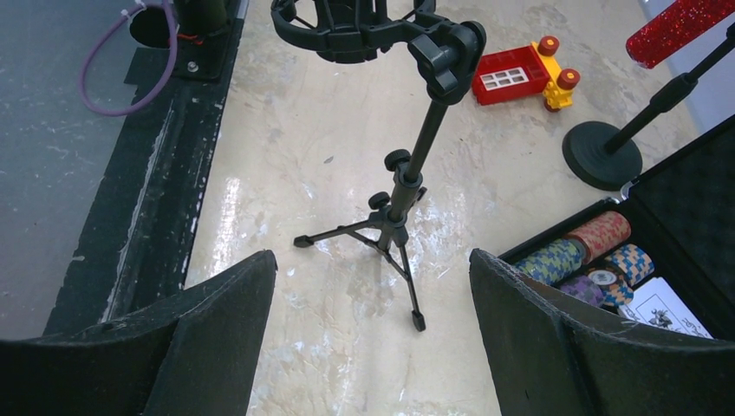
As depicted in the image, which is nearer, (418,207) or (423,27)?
(423,27)

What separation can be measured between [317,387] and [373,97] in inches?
14.68

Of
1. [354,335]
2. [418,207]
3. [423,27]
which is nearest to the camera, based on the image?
[423,27]

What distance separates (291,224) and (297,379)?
0.537 ft

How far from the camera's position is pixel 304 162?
1.537 ft

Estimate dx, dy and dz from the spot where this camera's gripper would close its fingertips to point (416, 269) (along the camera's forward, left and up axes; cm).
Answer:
(27.7, -4.9, -3.8)

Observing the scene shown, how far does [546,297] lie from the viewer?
9.5 centimetres

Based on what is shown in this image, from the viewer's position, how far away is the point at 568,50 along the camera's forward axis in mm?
619

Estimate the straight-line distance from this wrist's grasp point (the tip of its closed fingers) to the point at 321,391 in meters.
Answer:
0.262

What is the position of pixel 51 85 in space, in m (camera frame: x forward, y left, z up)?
(0.465, 0.404, 0.160)

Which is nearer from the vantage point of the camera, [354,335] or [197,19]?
[354,335]

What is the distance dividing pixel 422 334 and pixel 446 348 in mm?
29

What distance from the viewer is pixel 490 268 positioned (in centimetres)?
12.6

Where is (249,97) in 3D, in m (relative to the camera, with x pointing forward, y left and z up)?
(0.501, 0.168, 0.155)

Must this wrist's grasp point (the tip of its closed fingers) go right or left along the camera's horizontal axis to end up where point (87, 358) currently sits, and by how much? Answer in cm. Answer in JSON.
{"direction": "left", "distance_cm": 3.6}

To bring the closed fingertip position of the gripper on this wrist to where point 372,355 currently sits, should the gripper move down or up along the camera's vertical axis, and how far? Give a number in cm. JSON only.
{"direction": "down", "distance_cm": 11.8}

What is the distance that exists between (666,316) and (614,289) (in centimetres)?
7.2

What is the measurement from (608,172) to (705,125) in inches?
9.27

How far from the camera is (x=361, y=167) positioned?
0.475 meters

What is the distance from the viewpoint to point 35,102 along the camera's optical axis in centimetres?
45.2

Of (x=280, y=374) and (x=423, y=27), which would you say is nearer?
(x=423, y=27)

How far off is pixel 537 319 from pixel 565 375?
1.5cm

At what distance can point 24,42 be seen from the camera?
1.602ft

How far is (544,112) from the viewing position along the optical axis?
55.3 cm

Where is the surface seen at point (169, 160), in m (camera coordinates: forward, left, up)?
(0.444, 0.244, 0.062)

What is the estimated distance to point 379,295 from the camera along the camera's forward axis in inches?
16.05

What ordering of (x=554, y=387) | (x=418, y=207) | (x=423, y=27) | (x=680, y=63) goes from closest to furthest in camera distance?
(x=554, y=387) < (x=423, y=27) < (x=418, y=207) < (x=680, y=63)
